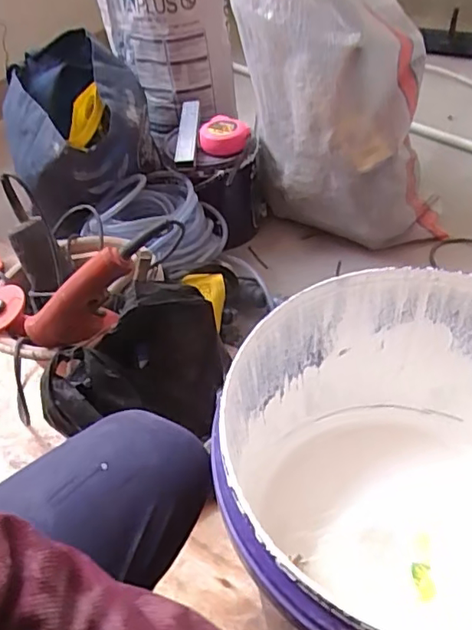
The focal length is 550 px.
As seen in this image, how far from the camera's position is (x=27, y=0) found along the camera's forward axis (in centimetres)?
101.0

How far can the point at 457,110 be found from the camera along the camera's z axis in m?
1.378

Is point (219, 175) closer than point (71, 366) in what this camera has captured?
No

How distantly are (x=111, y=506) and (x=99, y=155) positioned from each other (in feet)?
1.998

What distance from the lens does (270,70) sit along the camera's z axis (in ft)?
3.063

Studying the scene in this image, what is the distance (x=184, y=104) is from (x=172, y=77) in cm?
5.8

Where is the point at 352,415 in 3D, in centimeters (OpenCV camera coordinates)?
(12.8, 11.0, 61.5)

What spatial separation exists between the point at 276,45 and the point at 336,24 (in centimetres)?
11.8

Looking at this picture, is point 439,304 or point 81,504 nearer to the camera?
point 81,504

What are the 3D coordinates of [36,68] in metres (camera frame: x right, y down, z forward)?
(-0.367, -0.453, 1.007)

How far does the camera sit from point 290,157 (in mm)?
941

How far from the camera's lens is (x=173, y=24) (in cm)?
97.3

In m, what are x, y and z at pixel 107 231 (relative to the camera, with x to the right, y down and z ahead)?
(-0.209, -0.137, 0.897)

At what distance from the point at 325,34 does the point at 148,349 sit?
0.525m

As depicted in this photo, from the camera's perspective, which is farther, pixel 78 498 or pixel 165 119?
pixel 165 119

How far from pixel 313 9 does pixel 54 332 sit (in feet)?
2.085

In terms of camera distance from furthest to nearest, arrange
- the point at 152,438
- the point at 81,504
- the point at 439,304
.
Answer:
1. the point at 439,304
2. the point at 152,438
3. the point at 81,504

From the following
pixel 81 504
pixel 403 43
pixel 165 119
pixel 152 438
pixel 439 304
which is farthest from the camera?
pixel 165 119

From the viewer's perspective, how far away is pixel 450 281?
0.484m

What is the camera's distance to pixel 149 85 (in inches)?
42.79

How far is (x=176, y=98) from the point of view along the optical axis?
1114 mm

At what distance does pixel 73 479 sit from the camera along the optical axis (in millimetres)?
409

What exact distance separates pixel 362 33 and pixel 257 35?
6.78 inches
